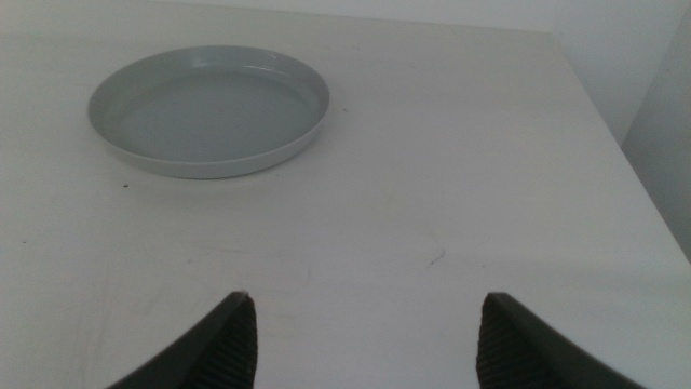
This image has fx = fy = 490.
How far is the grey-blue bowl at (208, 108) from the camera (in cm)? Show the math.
Actual span ≈ 17.9 cm
Edges: (89, 112), (325, 112)
Span in the image = 325 - 89 = 236 px
Depth = focal length · actual span / span in the image = 490 · 17.9 / 236 = 37.2 cm
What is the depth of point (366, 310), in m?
0.272
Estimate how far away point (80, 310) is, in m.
0.261
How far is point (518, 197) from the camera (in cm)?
35.3
